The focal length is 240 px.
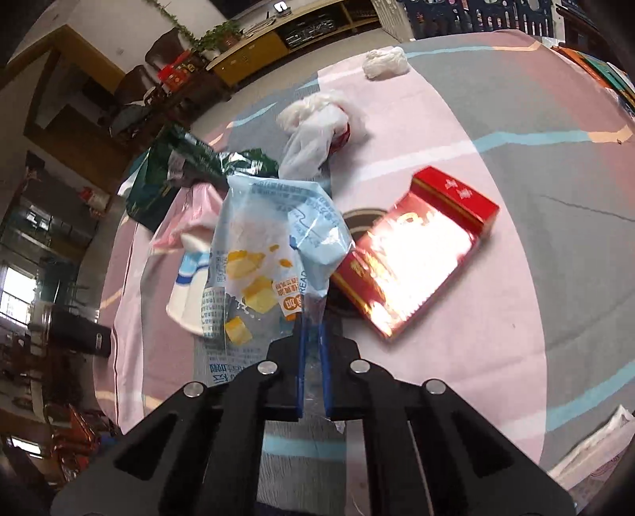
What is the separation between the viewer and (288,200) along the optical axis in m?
0.108

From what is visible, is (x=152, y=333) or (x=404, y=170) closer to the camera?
(x=404, y=170)

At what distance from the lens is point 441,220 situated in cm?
12.7

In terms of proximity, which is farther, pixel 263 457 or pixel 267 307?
pixel 263 457

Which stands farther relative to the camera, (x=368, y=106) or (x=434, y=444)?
(x=368, y=106)

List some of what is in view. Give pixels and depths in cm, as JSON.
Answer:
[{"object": "light blue bread wrapper", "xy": [274, 237], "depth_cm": 10.9}, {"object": "white plastic bag", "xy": [317, 135], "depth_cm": 15.7}, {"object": "red box", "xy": [417, 254], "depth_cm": 12.7}, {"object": "dark green bag", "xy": [174, 175], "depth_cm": 18.2}, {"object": "crumpled tissue", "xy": [386, 61], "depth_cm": 21.1}]

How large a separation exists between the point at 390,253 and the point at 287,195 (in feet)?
0.217

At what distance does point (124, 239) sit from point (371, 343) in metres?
0.541

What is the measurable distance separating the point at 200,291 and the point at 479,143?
10.13 inches

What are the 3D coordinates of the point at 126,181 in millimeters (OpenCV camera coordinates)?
(-310, -125, 299)

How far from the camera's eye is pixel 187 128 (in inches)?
75.01

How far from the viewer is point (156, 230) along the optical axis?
313mm

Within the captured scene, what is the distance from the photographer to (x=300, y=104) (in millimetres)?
175

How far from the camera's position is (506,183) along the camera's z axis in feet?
0.430

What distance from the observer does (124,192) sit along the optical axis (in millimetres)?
294

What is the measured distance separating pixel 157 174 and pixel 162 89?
2530 millimetres

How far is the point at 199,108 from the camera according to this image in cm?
205.8

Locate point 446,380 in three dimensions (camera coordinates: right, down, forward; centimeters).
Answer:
(7.5, 7.0, 11.1)
